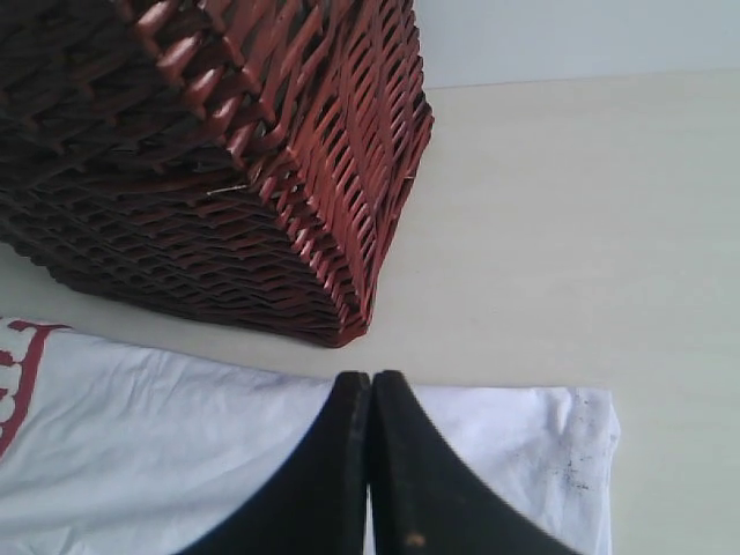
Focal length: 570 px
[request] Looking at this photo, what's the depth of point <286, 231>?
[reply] 28.3 cm
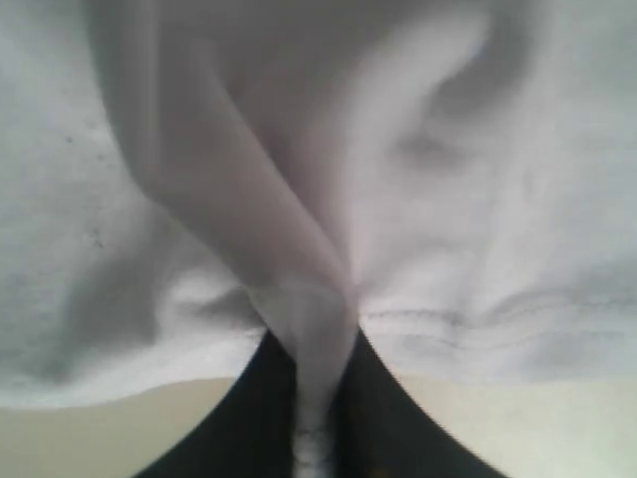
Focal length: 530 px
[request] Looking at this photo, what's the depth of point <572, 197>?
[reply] 11.1 cm
